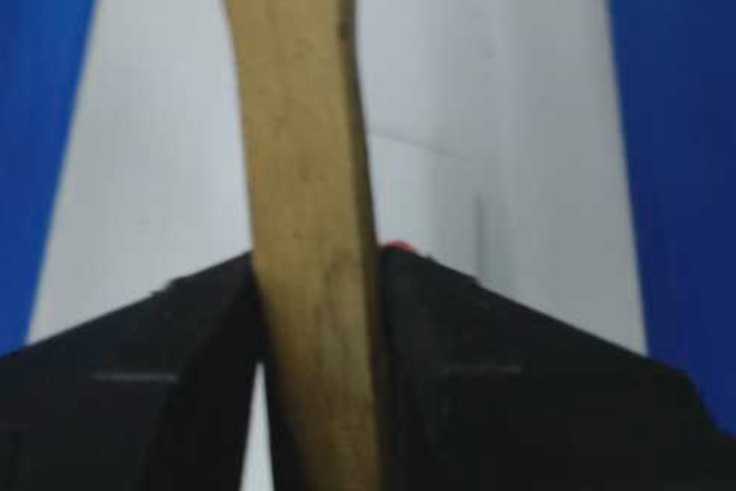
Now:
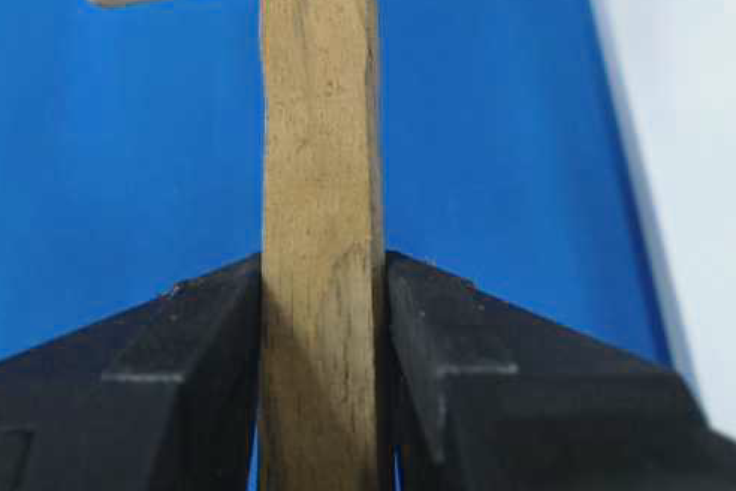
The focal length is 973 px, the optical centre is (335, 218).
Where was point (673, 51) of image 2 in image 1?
[105, 166]
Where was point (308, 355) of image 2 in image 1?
moved
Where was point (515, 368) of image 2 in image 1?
on the gripper
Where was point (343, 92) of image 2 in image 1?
moved
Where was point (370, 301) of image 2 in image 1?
moved
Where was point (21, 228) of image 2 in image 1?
out of view
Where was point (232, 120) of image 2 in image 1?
out of view
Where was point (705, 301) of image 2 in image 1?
hidden
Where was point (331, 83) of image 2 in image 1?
moved
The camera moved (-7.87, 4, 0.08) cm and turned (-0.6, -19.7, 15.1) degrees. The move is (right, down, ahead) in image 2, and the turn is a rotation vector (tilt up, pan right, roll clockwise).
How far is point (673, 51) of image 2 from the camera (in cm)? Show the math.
In image 1: (105, 166)
Lens distortion: small
Without the rotation = (105, 166) rotated by (0.6, 19.7, -15.1) degrees = (433, 174)
Parallax in x = 433 - 673 = -240 px
Pixels from centre = 433 - 335 = 98 px
Depth = (focal length * move right - pixels from centre * move ahead) / parallax = (973 * (-7.87) - 98 * 0.08) / (-240) = (-7657.51 - 7.84) / (-240) = -7665.35 / (-240) = 31.9 cm
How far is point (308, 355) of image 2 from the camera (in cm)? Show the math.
In image 1: it moved, so can't triangulate
Depth by eye ~ 12.9 cm
